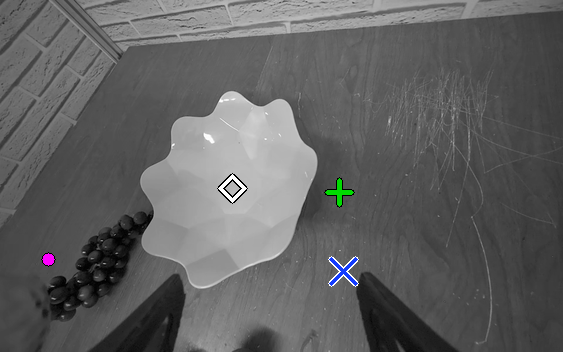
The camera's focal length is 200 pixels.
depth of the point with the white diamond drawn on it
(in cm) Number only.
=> 31.8
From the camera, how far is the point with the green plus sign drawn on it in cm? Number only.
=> 27.5
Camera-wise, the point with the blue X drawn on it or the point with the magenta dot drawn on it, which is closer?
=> point with the blue X drawn on it
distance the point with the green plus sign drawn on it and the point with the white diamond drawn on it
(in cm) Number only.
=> 16.4
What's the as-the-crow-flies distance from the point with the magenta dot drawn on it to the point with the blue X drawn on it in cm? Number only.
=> 54.3
